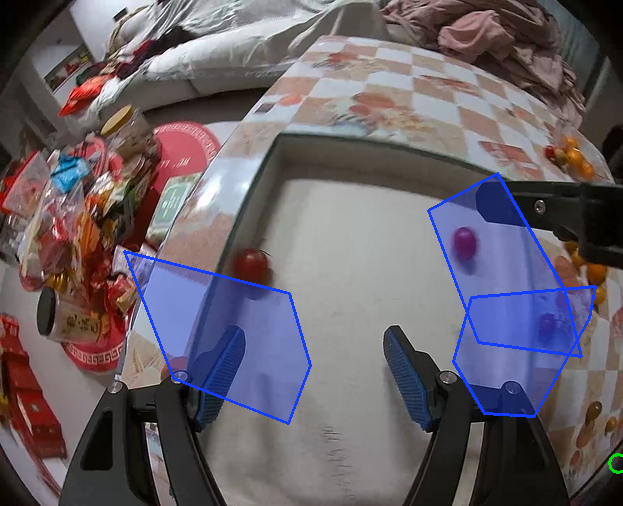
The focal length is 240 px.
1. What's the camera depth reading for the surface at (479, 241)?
16.4 centimeters
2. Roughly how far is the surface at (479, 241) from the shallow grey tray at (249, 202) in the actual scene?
18.3 centimeters
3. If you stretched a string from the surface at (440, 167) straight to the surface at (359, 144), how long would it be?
7.1 centimeters
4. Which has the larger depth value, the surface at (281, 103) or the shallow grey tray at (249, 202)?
the surface at (281, 103)
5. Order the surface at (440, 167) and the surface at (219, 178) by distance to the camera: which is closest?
the surface at (440, 167)
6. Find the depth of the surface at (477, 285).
15.1 centimeters
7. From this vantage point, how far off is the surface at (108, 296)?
33.7 centimeters
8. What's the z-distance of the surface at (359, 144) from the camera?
17.3 centimeters
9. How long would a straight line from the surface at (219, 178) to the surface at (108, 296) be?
36.3 centimeters
